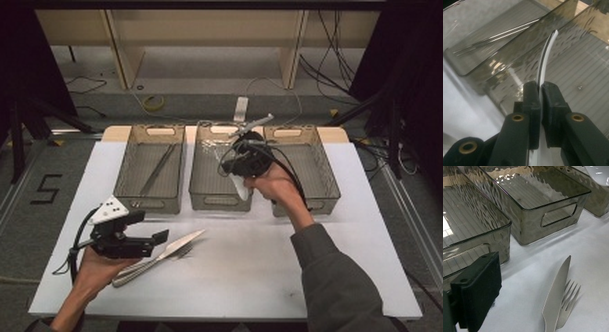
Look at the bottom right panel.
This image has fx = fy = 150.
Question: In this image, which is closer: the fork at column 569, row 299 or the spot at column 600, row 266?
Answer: Looks like the fork at column 569, row 299.

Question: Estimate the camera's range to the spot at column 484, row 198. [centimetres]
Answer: 23.2 cm or so.

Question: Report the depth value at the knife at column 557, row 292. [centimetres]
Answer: Looks like 19.2 cm.

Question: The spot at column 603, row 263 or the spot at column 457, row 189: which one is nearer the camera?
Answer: The spot at column 603, row 263 is nearer the lens.

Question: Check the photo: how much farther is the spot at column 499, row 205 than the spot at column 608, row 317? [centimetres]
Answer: Depth difference is 8.6 cm.

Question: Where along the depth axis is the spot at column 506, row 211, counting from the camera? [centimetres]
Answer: That's 26.1 cm.

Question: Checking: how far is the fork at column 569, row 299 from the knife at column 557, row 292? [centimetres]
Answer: Roughly 2.9 cm.

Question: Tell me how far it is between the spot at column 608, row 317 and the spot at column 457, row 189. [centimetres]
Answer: About 37.2 cm, straight-line.

